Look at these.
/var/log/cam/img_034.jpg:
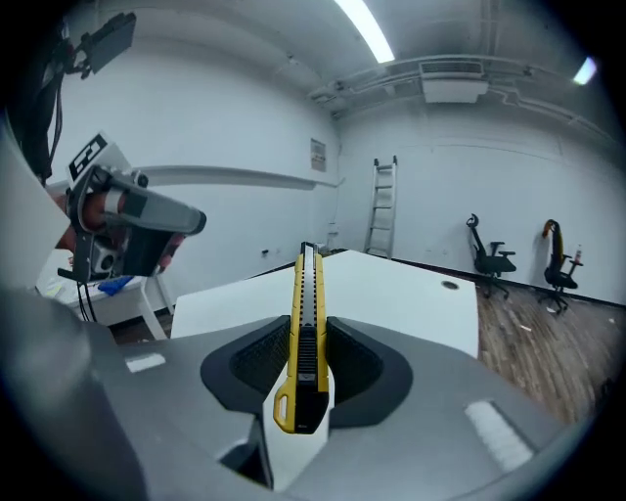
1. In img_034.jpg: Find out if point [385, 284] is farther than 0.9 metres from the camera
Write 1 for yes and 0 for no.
0
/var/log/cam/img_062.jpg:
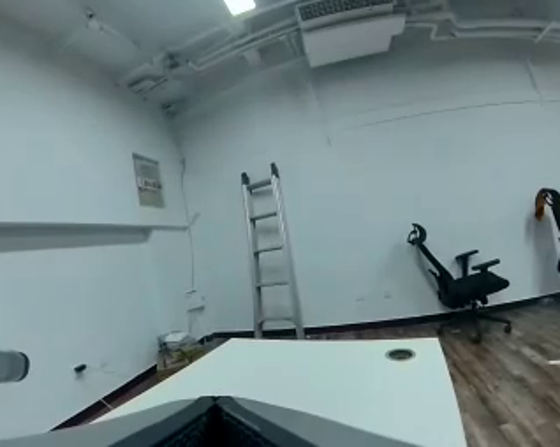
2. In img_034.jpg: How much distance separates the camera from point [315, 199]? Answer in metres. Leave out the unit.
2.57
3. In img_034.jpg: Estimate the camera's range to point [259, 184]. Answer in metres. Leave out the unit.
1.80
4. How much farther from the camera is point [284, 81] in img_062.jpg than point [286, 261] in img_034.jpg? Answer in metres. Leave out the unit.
0.68
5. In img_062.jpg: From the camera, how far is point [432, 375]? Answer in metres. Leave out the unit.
0.42
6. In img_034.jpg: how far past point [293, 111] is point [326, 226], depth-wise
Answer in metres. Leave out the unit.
1.07
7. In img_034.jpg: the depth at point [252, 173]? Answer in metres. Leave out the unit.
1.70
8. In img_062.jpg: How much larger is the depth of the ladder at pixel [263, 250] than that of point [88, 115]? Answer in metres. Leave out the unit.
0.86
